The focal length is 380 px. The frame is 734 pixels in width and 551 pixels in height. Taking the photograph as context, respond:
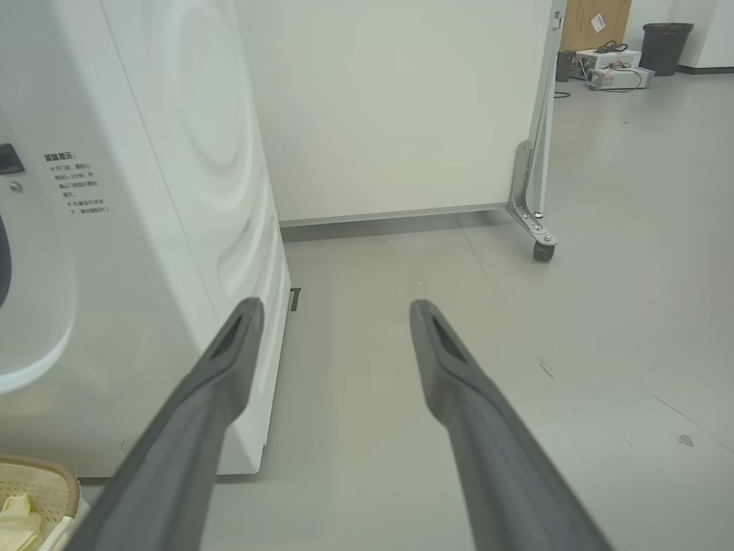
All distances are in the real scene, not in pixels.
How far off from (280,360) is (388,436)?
0.725 ft

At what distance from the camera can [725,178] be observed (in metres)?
1.122

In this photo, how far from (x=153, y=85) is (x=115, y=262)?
0.443 feet

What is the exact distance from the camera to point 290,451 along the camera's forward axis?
498 mm

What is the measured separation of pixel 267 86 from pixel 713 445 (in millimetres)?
865

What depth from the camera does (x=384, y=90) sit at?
0.739m

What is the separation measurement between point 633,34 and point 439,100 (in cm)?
244.5

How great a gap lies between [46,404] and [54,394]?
0.075ft

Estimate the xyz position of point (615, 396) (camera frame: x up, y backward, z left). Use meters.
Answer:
(-0.167, -0.560, -0.344)

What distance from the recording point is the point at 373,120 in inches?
30.14

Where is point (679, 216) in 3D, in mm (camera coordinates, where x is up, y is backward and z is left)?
(139, -958, -735)

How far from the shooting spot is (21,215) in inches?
9.43

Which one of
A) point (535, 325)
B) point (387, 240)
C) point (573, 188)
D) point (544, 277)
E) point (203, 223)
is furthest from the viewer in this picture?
point (573, 188)

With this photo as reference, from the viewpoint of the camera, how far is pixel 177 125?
294 millimetres

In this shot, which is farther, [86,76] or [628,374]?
[628,374]

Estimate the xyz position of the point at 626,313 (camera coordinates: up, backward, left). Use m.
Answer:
(-0.065, -0.696, -0.443)

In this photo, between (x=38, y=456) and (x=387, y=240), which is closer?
(x=38, y=456)

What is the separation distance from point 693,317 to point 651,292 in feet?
0.243

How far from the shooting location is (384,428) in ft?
1.727

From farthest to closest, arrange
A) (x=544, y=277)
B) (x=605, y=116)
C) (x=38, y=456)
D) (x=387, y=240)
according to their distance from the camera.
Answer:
1. (x=605, y=116)
2. (x=387, y=240)
3. (x=544, y=277)
4. (x=38, y=456)

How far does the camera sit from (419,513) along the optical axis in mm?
438

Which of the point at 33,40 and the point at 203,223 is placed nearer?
the point at 33,40

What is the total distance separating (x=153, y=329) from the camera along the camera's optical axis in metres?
0.292
